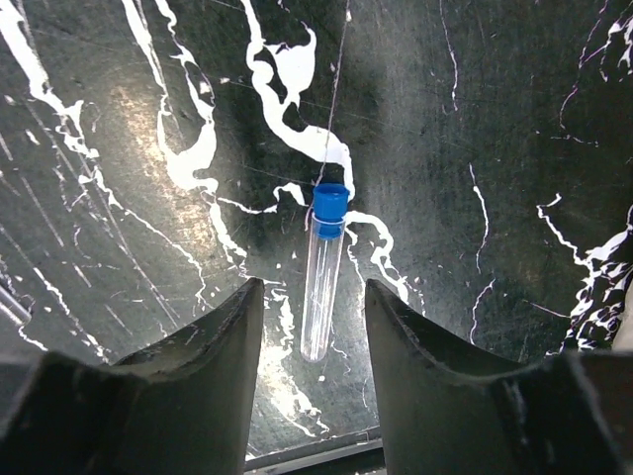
point (393, 252) observed depth (centimeters)	17
point (368, 149) observed depth (centimeters)	14
closest to lens, point (562, 103) or point (433, 276)	point (562, 103)
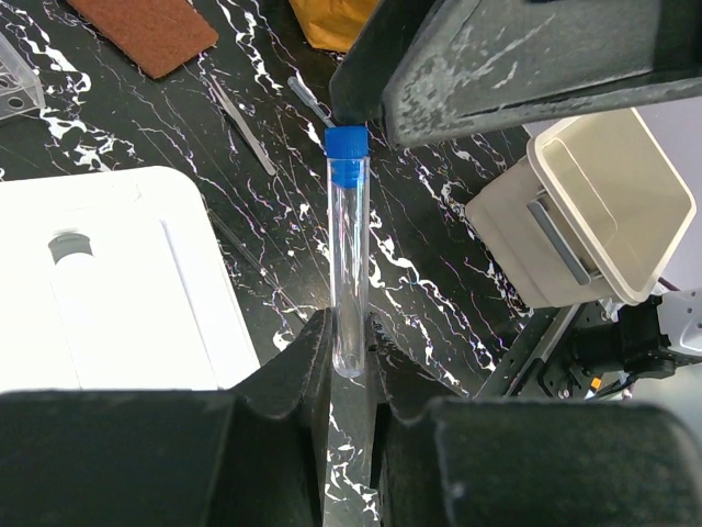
point (265, 349) observed depth (centimeters)	39
point (336, 32) observed depth (centimeters)	53
closest to lens, point (633, 421) or point (350, 156)	point (633, 421)
